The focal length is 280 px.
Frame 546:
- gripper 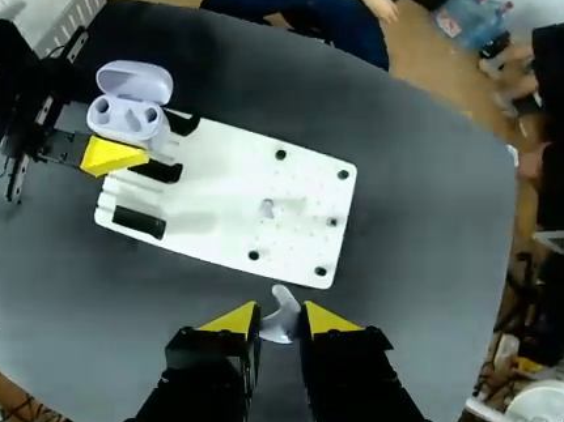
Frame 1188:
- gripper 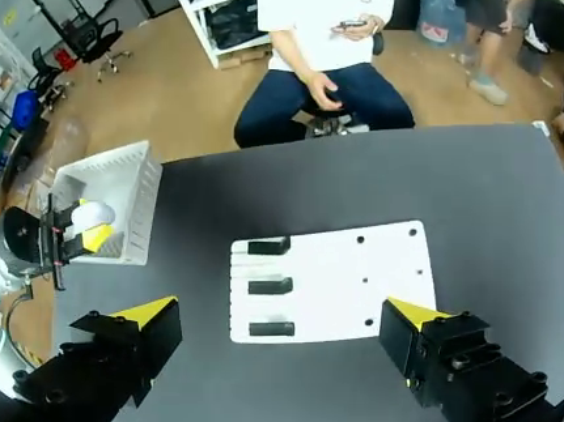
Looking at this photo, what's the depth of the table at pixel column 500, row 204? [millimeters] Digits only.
361
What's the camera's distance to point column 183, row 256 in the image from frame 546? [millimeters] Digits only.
302
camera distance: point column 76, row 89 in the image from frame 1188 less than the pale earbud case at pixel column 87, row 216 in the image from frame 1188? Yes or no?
No
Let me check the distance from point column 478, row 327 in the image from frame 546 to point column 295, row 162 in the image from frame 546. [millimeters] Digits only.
430
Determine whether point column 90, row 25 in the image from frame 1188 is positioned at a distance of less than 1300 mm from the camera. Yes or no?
No
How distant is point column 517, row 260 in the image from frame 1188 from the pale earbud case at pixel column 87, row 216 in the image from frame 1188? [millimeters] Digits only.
615
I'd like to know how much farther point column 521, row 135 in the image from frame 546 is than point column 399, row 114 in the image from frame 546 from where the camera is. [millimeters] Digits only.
1093
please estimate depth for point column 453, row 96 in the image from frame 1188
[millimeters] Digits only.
1317
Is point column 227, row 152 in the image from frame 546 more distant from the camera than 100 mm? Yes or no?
Yes
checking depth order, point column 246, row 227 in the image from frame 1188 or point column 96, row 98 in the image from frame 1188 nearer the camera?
point column 246, row 227 in the image from frame 1188
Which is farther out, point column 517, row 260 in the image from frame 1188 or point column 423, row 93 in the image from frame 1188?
point column 423, row 93 in the image from frame 1188
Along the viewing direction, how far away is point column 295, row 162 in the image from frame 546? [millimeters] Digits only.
329
